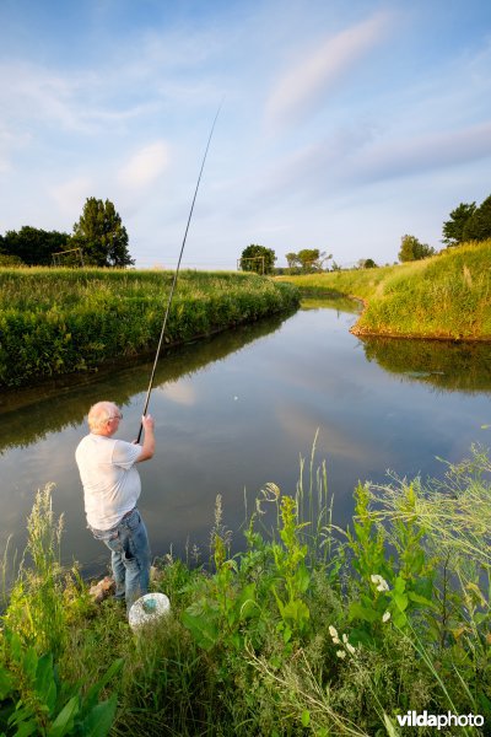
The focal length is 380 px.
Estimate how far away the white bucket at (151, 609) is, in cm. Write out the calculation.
Edge pixels: (128, 622), (169, 599)
Actual size ≈ 33.8 cm
Apparent size = √((169 − 128)² + (622 − 599)²) = 47 px
Depth = focal length × actual size / apparent size = 380 × 33.8 / 47 = 273.3 cm
